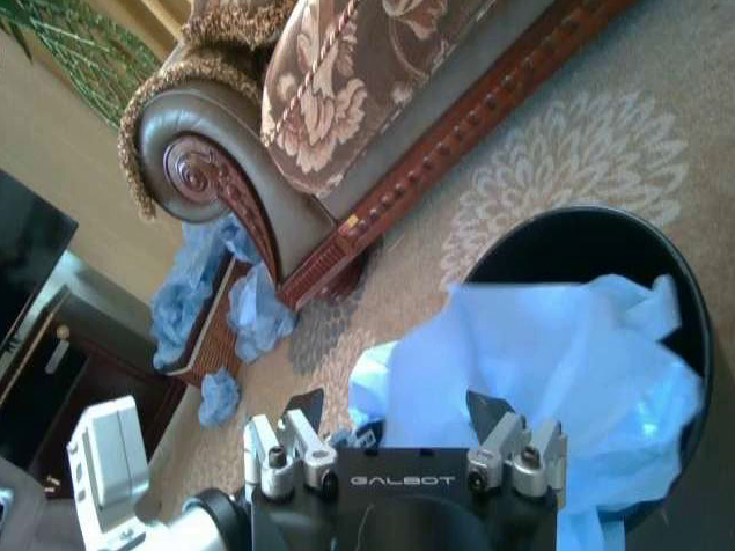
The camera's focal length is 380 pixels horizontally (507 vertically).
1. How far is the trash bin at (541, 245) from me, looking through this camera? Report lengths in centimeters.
36.7 centimeters
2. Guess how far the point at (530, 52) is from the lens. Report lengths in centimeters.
69.6 centimeters
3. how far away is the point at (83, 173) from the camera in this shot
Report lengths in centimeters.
215.5 centimeters
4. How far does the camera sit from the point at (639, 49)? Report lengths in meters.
0.688 meters
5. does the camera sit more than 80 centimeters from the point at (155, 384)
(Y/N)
Y
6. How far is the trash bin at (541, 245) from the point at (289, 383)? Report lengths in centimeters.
89.8 centimeters
